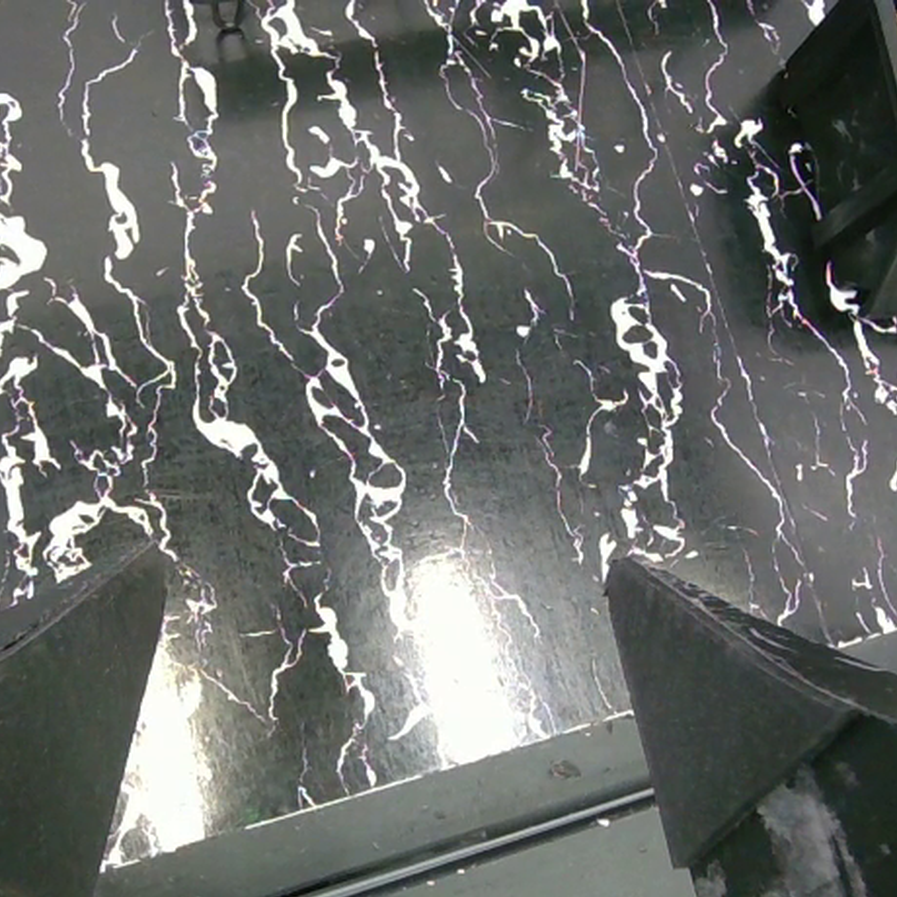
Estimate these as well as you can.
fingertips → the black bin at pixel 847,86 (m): 0.408
